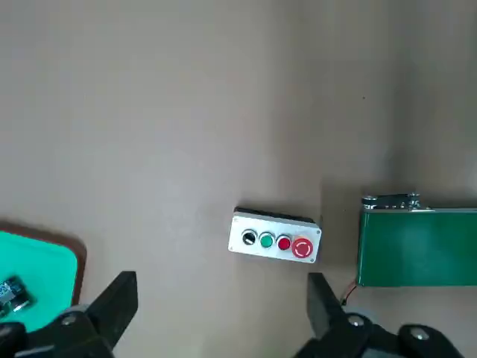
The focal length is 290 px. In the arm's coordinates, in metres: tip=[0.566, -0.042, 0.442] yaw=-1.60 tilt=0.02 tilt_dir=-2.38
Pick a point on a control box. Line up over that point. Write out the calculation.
Control box: pixel (265, 234)
Spot straight below the gripper: (235, 176)
Error right in the image ≈ 0.056 m
Error up in the image ≈ -0.100 m
Image right, in the arm's axes = (cos(yaw), sin(yaw)) = (cos(-1.60), sin(-1.60)) = (-0.029, -1.000)
Image up, in the arm's axes = (-sin(yaw), cos(yaw)) = (1.000, -0.029)
Move = error right × image right + error up × image up = 0.056 × (-0.029, -1.000) + (-0.100) × (1.000, -0.029) = (-0.102, -0.053) m
Goal = tip + move = (0.566, -0.042) + (-0.102, -0.053) = (0.464, -0.095) m
Length of the move = √((-0.102)² + (-0.053)²) = 0.115 m
Lined up before moving (within 0.02 m)? 0.115 ≥ 0.02, so no
